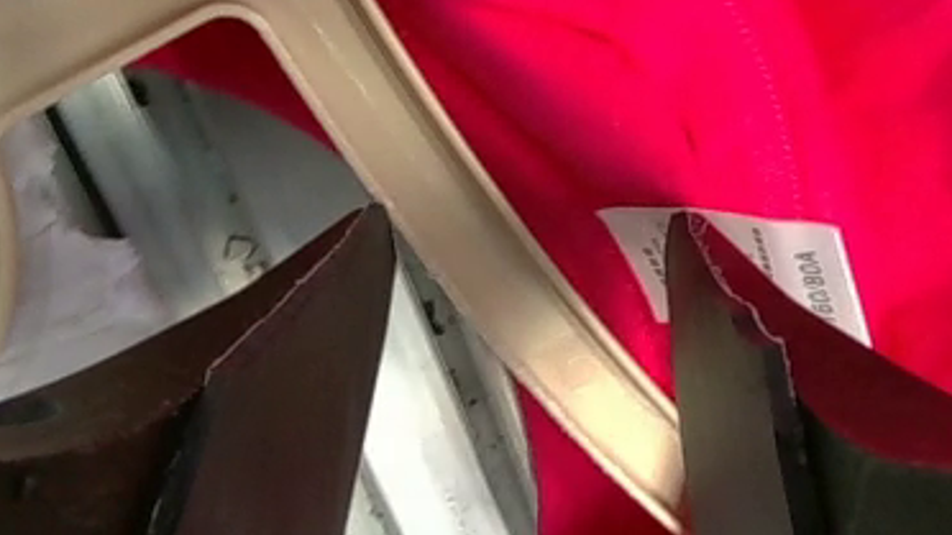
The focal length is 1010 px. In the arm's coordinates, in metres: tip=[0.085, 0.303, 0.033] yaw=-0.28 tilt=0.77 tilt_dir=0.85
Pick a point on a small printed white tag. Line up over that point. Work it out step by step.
Small printed white tag: at (799, 252)
Going straight down, the gripper lands at: (526, 236)
Error right in the image ≈ 0.035 m
Error up in the image ≈ 0.000 m
Image right, in the arm's axes = (cos(yaw), sin(yaw)) = (cos(-0.28), sin(-0.28)) = (0.961, -0.276)
Image up, in the arm's axes = (-sin(yaw), cos(yaw)) = (0.276, 0.961)
Move = error right × image right + error up × image up = 0.035 × (0.961, -0.276) + 0.000 × (0.276, 0.961) = (0.034, -0.010) m
New position = tip + move = (0.085, 0.303) + (0.034, -0.010) = (0.119, 0.293) m
Distance to move = √(0.034² + (-0.010)²) = 0.035 m
Lined up before moving (within 0.02 m)? 0.035 ≥ 0.02, so no
